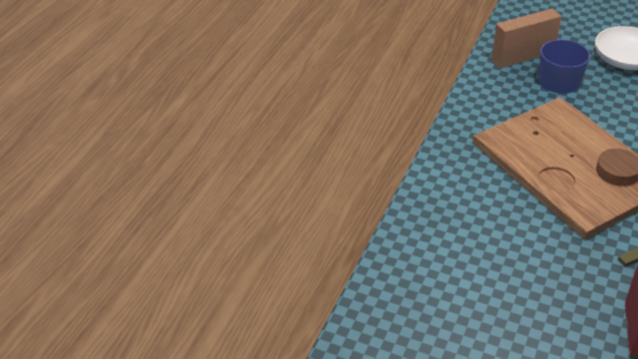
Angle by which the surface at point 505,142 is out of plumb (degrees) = 90
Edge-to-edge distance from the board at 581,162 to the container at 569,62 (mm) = 21
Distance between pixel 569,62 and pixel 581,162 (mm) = 190
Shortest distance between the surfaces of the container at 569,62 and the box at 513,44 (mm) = 25
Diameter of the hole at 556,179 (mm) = 41
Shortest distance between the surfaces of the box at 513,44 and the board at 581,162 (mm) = 93
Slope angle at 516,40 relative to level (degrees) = 90
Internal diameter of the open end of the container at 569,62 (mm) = 57
